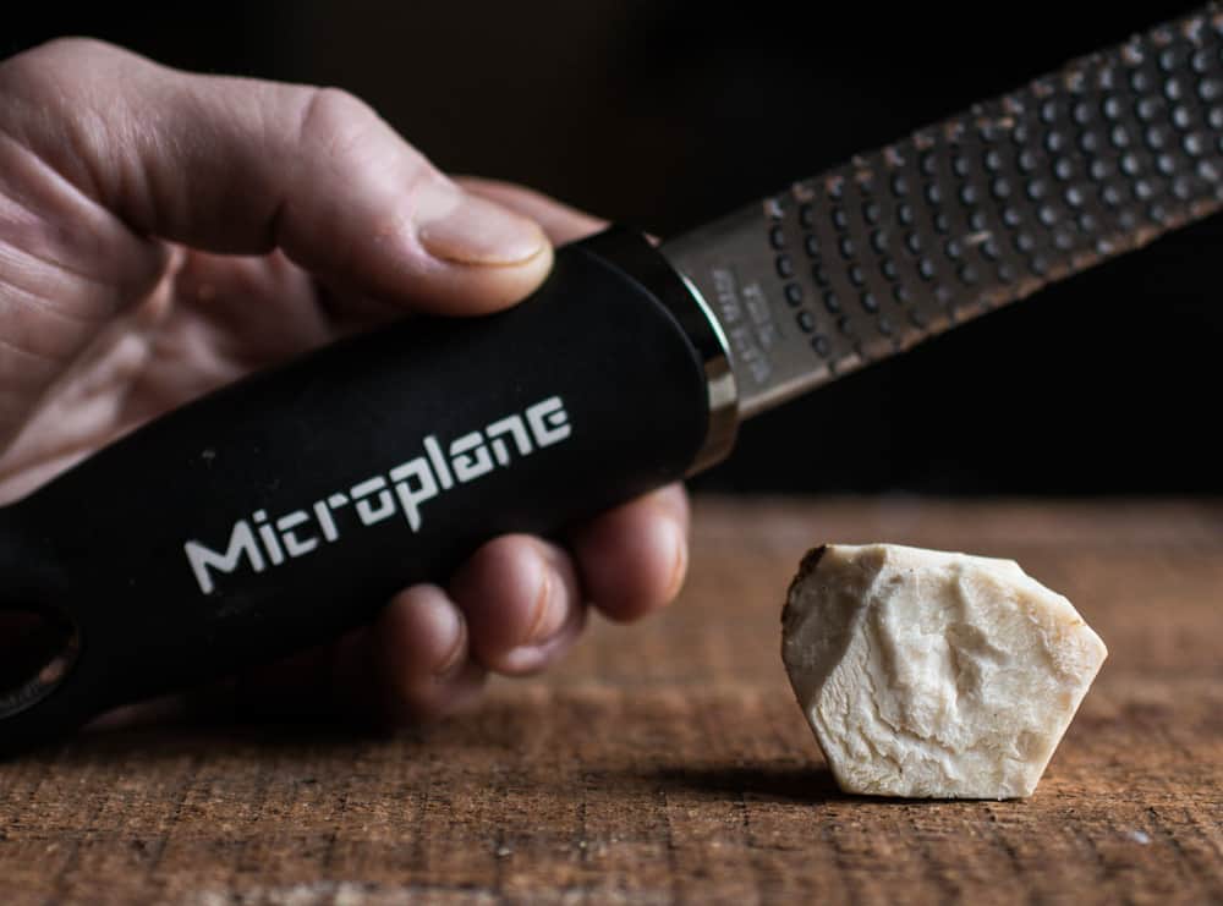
**Tell me if the chunk of horseradish is wider than 0.02 m.**
Yep.

**What's the depth of the chunk of horseradish in this frame?**
It's 0.306 m away.

